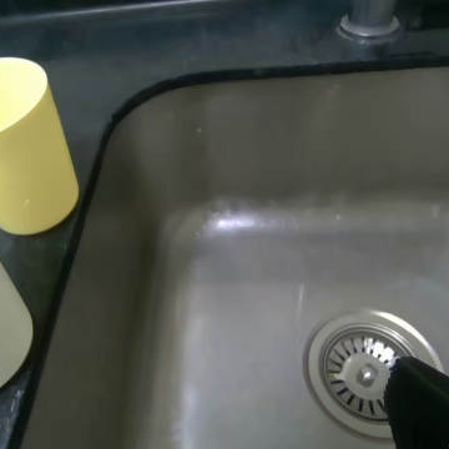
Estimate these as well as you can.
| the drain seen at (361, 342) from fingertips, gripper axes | 0.16 m right, then 0.20 m down, then 0.22 m forward |
